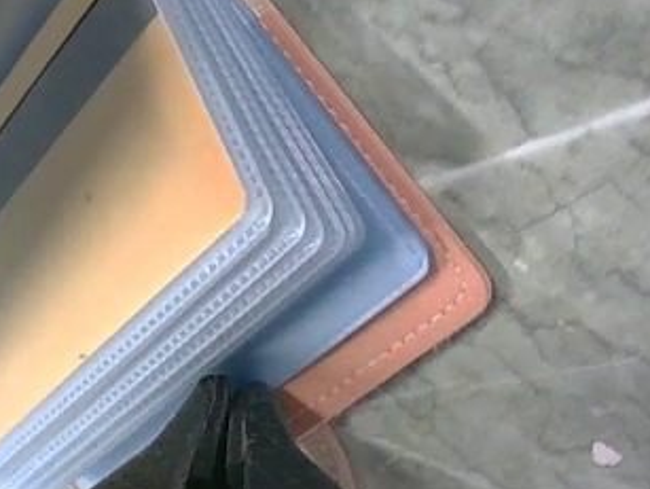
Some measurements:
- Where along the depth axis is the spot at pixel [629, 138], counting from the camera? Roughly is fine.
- About 5 inches.
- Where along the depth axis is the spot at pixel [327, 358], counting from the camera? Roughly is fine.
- About 6 inches.
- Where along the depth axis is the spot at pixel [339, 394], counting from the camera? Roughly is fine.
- About 6 inches.
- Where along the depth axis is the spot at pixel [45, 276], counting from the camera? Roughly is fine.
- About 6 inches.
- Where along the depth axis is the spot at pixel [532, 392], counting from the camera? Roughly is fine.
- About 5 inches.
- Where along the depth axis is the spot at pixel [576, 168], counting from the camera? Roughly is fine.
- About 5 inches.
